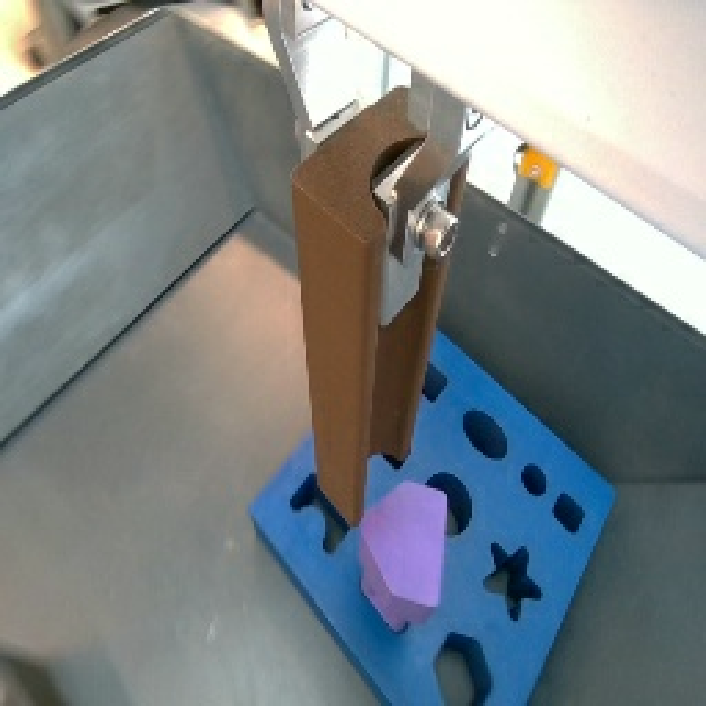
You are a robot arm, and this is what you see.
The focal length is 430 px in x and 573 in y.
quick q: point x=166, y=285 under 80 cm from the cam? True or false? True.
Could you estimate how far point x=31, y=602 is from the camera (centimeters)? 37.4 cm.
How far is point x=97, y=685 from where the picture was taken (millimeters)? 348 mm.
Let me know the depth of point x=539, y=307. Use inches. 16.0 in.
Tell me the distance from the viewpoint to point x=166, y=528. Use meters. 0.405 m.
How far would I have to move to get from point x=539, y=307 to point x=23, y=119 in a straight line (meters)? 0.547 m.
